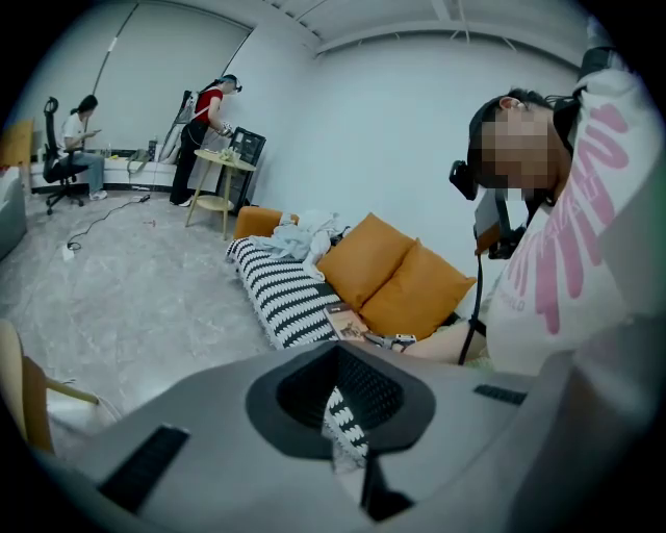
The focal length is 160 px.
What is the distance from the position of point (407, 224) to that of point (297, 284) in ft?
2.279

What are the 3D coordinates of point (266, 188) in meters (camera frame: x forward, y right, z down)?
(1.837, -0.871, -1.011)

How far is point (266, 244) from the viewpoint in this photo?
2.633 feet

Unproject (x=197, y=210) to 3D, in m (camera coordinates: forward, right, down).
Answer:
(1.340, -1.485, -0.607)

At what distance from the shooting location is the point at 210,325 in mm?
668

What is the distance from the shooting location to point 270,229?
918mm

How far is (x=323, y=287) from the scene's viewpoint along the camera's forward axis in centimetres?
78.5

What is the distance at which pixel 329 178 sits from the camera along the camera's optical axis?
119.5cm

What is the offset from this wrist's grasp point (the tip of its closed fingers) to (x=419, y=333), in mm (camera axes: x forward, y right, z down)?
(474, 352, 228)

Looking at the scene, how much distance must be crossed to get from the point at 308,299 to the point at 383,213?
68.7cm

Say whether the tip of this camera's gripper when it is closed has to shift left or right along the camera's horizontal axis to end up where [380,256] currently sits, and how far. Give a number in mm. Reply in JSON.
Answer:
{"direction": "right", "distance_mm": 224}

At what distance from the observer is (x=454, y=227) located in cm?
69.0

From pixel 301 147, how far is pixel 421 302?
177.0 centimetres

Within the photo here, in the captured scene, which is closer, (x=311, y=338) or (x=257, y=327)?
(x=311, y=338)

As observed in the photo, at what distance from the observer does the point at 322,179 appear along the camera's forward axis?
124.6 centimetres

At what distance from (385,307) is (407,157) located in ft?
2.932

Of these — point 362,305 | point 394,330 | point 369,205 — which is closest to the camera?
point 394,330

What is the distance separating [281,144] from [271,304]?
2.035m

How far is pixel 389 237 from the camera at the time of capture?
79.9cm

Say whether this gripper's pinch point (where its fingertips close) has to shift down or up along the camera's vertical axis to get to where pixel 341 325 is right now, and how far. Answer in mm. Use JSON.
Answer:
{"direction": "down", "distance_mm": 179}

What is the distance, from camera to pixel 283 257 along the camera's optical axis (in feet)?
2.677

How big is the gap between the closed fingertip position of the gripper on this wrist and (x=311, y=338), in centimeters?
48.4

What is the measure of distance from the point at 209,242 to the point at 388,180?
145.0 cm

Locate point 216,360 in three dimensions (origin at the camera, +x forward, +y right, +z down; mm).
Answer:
(559, -536, 432)

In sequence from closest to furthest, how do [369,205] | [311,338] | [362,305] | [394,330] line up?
[311,338]
[394,330]
[362,305]
[369,205]

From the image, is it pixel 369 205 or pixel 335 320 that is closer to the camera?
pixel 335 320

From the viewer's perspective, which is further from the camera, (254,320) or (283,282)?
(254,320)
